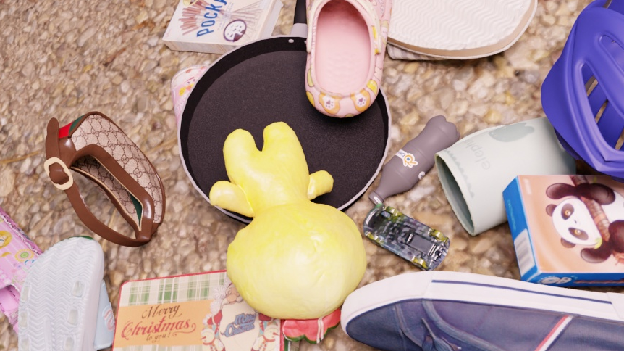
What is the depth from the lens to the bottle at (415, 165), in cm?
66.8
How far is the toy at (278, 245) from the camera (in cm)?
61.5
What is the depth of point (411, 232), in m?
0.63
